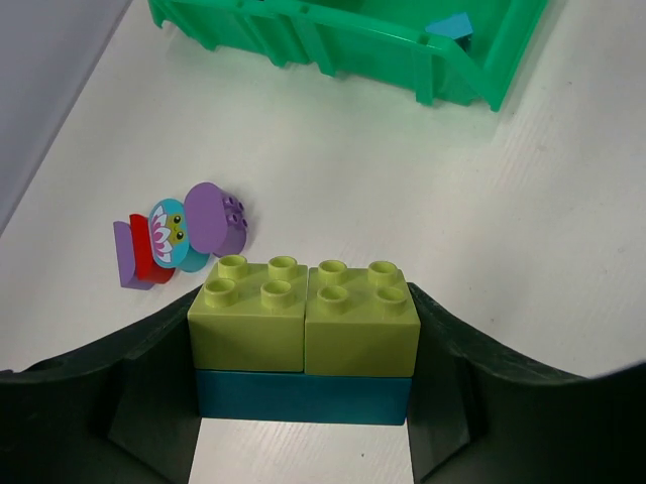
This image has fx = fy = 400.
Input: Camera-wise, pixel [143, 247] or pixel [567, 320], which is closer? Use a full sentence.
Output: Of pixel [143, 247] and pixel [567, 320], the shallower in depth is pixel [567, 320].
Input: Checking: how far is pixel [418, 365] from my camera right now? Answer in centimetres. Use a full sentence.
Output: From the lens, pixel [418, 365] is about 10.6 centimeters away.
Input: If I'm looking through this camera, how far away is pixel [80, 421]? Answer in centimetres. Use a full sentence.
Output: The depth of pixel [80, 421] is 6.4 centimeters.
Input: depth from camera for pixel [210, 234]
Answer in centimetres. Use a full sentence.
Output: Seen from the camera, pixel [210, 234] lies at a depth of 32.4 centimeters.
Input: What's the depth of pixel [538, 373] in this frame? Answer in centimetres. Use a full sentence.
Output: Pixel [538, 373] lies at roughly 6.8 centimeters from the camera.
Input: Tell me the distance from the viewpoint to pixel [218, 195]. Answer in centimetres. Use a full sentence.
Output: The camera sees pixel [218, 195] at a depth of 32.9 centimeters.
